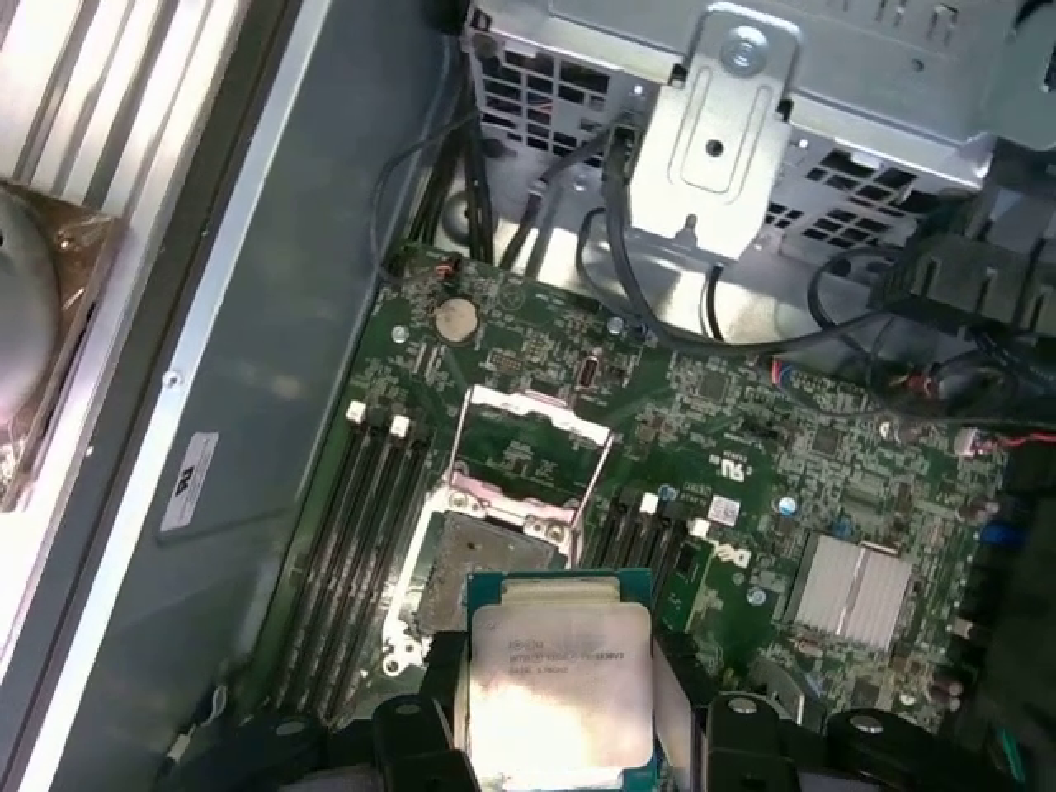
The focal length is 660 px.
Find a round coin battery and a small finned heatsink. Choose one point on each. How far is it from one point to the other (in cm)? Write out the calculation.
Round coin battery: at (454, 315), depth: about 30.1 cm
Small finned heatsink: at (848, 591), depth: about 28.9 cm
Difference across the image: about 21.5 cm
Depth difference = 30.1 - 28.9 = 1.2 cm
Straight-line distance = sqrt(difference across the image^2 + depth difference^2) = sqrt(21.5^2 + 1.2^2) = 21.5 cm
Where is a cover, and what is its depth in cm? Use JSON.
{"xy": [545, 413], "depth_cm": 30.4}
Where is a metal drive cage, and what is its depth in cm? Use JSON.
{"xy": [726, 150], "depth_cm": 22.7}
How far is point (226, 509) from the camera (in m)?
0.227
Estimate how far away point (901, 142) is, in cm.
23.0
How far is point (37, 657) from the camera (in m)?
0.152
